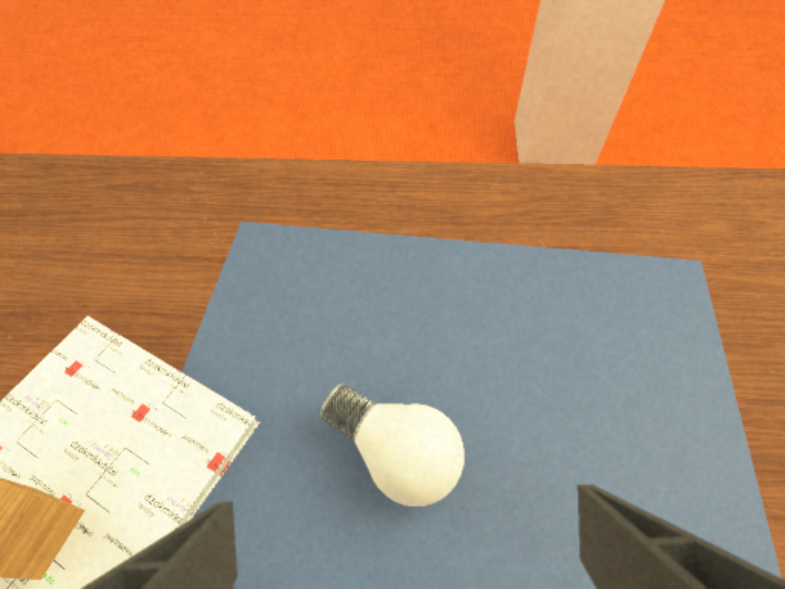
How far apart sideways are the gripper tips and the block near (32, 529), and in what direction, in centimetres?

18.4 centimetres left

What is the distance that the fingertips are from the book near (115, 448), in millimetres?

257 millimetres

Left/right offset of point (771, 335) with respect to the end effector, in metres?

0.258 metres right

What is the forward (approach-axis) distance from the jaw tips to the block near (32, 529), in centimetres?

13.1 centimetres

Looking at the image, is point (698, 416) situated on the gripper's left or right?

right

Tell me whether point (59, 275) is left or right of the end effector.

left

